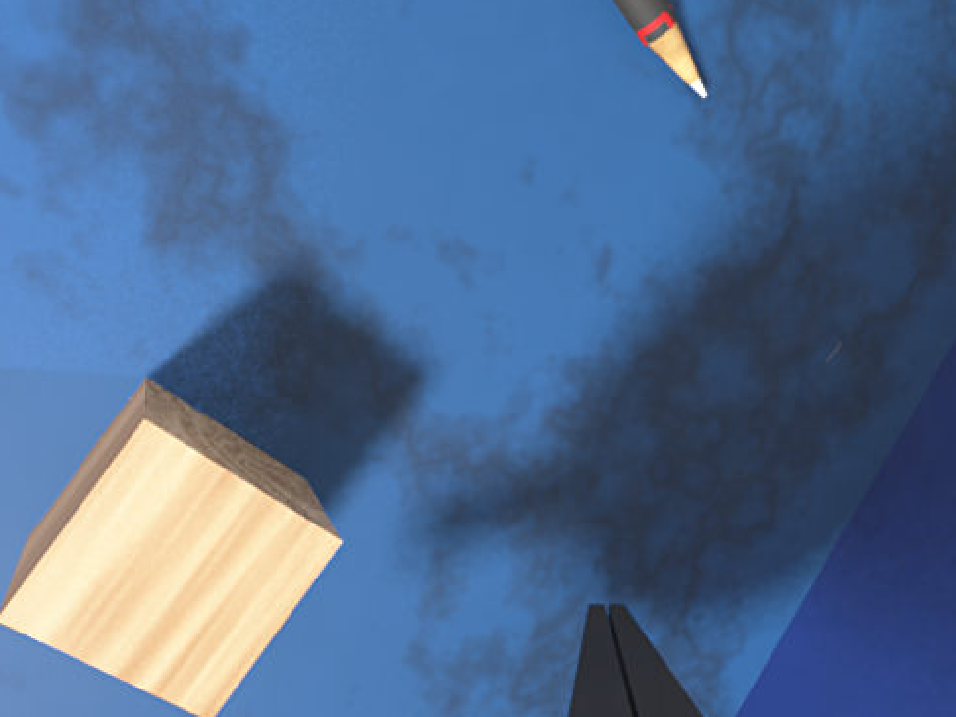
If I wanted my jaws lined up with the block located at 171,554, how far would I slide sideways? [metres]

left by 0.070

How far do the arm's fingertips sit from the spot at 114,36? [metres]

0.140

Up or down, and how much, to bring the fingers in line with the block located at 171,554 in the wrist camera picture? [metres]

up by 0.044

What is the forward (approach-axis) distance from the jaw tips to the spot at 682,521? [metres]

0.027

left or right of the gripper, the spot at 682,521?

right

